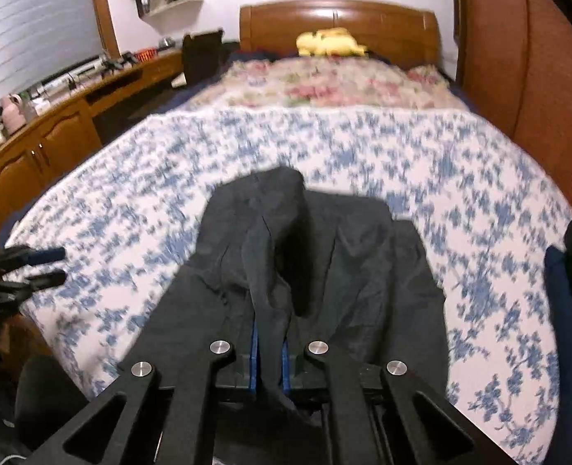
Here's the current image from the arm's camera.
Along the optical axis, the surface at (238, 74) is offset behind the surface at (235, 110) by 48.6 centimeters.
The distance between the lens and the surface at (193, 38) is 102.5 centimeters.
The estimated distance from the surface at (334, 95) to the surface at (223, 16) is 138.6 centimeters.
From the viewpoint of this photo, the surface at (334, 95) is 92.0 centimeters away.
The depth of the surface at (429, 256) is 34.4 centimeters.
The estimated depth of the surface at (223, 16) from the camera is 141.2 centimeters.
